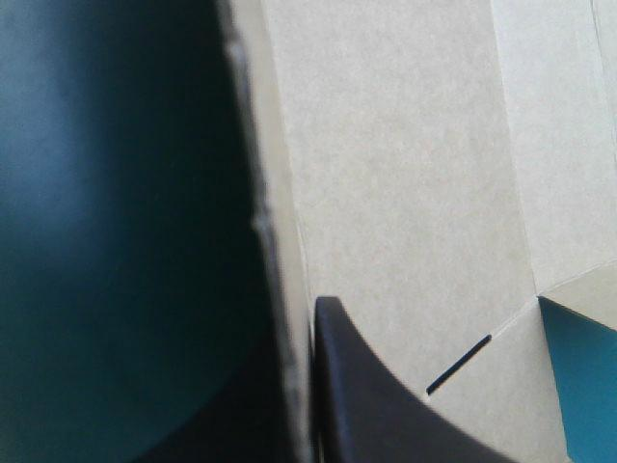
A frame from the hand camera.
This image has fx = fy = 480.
**Question:** Where along the depth axis is pixel 209,440, counting from the camera (cm)? Answer in JSON.
**Answer:** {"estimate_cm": 6.3}

**Question:** Work out how far pixel 370,429 is from the camera's viewpoint. I need it in cm. Answer in JSON.
**Answer:** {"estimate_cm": 6.5}

**Question:** Quick one: depth of pixel 215,426 (cm)? Answer in JSON.
**Answer:** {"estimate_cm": 6.6}

